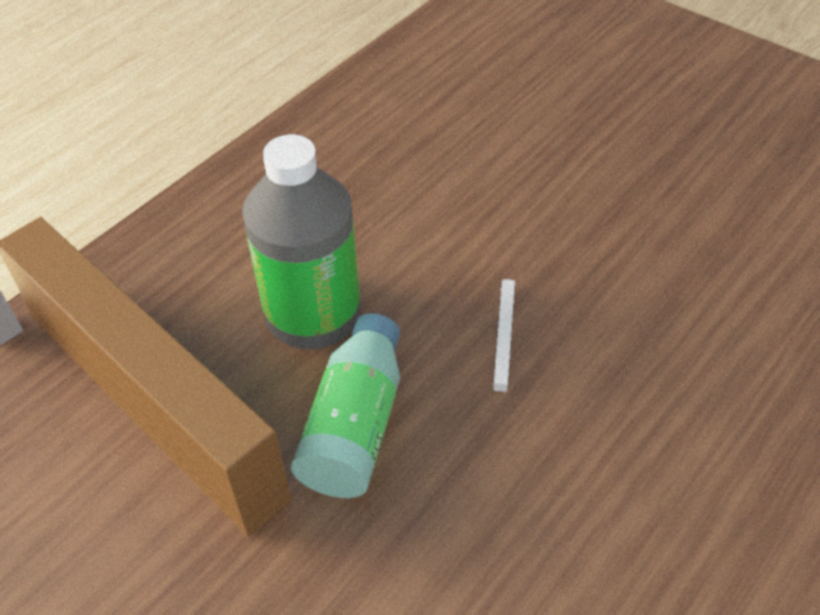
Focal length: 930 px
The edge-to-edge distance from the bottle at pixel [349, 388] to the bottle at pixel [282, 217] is 1.2 cm.
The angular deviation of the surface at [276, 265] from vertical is 0 degrees.
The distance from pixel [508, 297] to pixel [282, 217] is 18.3 cm.
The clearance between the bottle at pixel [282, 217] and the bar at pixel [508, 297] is 9.8 cm.
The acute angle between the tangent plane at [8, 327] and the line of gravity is 0 degrees.
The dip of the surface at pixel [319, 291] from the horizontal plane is 90 degrees.
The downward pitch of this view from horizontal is 50 degrees.
